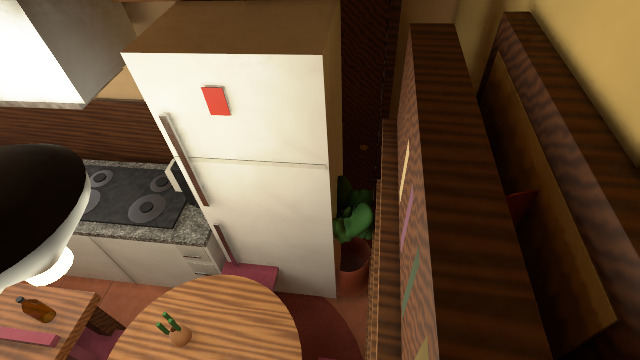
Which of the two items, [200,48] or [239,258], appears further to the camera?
[239,258]

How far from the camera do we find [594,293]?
573 millimetres

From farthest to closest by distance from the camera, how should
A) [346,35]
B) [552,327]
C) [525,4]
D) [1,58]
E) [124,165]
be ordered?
[124,165], [346,35], [1,58], [525,4], [552,327]

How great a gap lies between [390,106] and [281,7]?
123.0 cm

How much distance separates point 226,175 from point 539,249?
1.572m

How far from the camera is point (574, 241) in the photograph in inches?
25.05

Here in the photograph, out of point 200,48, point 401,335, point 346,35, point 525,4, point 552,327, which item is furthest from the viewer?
point 346,35

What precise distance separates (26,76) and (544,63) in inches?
85.45

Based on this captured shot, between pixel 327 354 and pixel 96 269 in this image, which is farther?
pixel 96 269

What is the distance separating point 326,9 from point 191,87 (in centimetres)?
73.4

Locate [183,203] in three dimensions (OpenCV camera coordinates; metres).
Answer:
(-1.045, 0.180, 2.588)

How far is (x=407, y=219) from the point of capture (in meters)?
1.024

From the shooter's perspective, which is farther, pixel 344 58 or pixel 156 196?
pixel 156 196

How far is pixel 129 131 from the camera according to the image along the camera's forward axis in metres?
3.067

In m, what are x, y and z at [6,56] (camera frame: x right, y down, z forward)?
(-1.468, -0.578, 1.584)

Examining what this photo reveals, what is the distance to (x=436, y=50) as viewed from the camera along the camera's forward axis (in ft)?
3.880

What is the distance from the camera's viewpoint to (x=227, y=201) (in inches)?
83.51

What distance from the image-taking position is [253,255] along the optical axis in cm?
259.5

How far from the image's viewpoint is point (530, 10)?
3.519 ft

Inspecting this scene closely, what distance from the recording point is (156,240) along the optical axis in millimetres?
2424

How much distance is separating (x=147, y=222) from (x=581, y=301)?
2559 millimetres

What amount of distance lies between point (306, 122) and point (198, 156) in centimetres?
67.8

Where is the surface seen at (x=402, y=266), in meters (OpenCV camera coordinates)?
(0.262, 0.275, 1.075)
